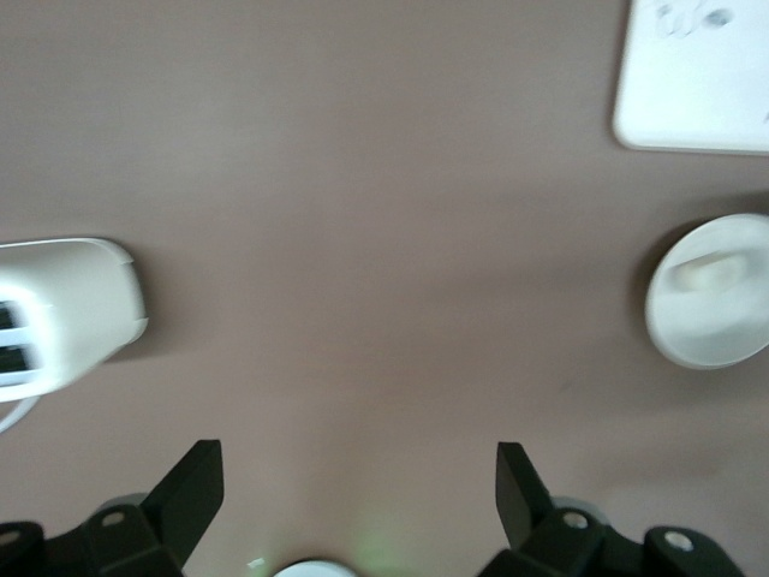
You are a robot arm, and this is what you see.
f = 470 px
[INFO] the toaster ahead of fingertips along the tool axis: 26.1 centimetres
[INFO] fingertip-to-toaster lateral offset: 29.0 centimetres to the left
